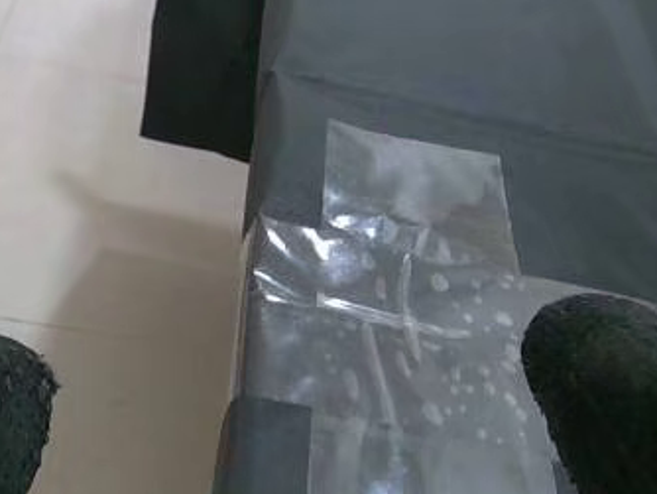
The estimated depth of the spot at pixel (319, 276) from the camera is 26 cm.
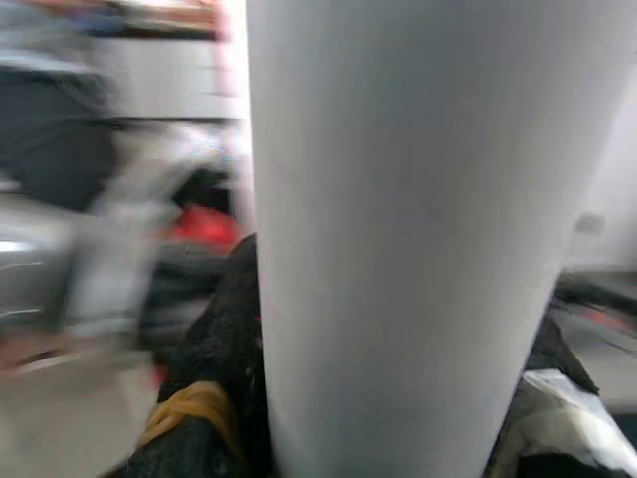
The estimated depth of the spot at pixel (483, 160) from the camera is 5 cm.
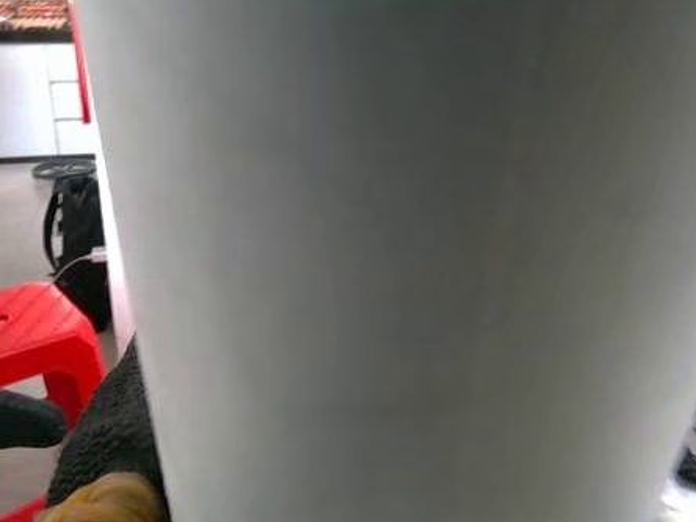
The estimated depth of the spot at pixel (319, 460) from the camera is 6 cm.
